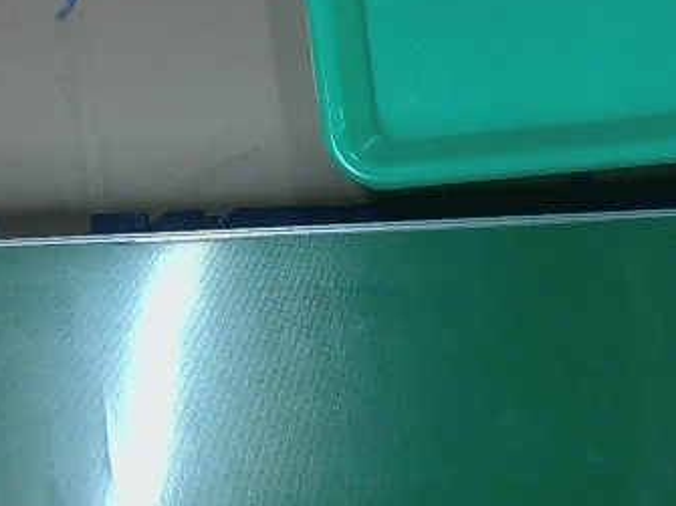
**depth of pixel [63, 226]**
19.8 inches.

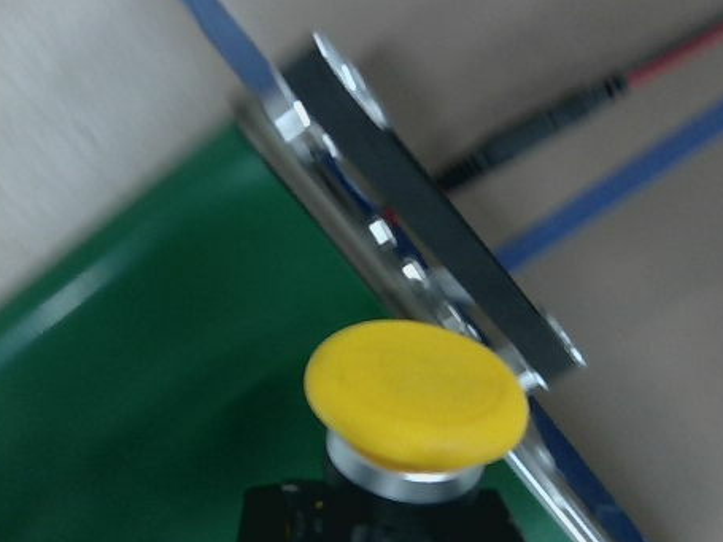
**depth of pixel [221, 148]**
6.4 inches.

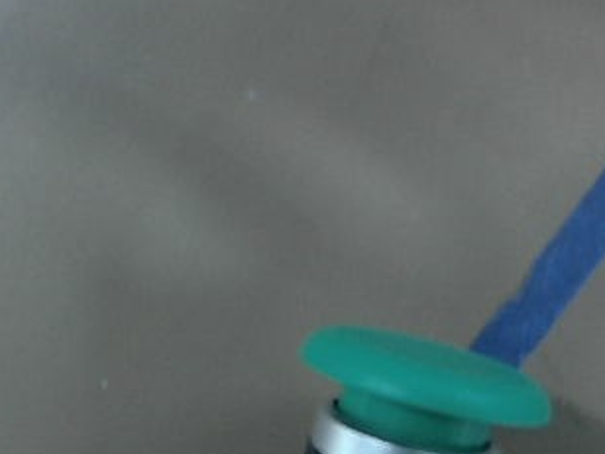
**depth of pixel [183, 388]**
6.8 inches.

